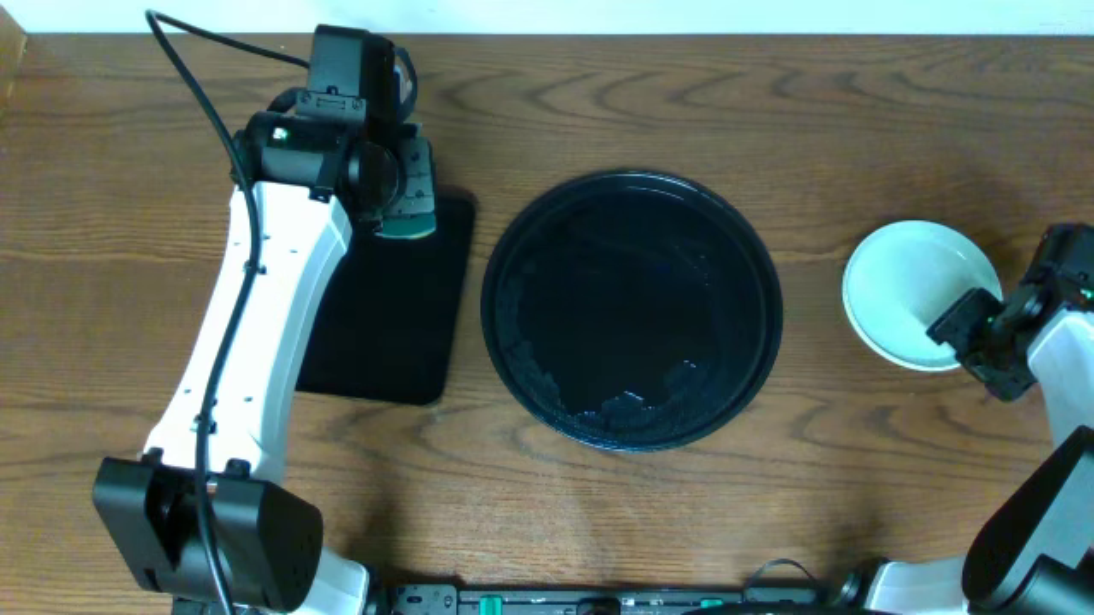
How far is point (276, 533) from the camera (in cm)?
42.5
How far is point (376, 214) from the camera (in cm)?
68.0
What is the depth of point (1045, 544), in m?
0.440
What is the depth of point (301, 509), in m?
0.460
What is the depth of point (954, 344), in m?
0.786
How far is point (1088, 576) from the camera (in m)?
0.442
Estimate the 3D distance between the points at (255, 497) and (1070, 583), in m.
0.452
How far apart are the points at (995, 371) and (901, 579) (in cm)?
25.9
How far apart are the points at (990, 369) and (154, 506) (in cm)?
74.4
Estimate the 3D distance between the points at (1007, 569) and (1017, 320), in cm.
26.0
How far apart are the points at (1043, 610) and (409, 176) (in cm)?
54.5
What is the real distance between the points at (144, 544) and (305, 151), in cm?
24.7
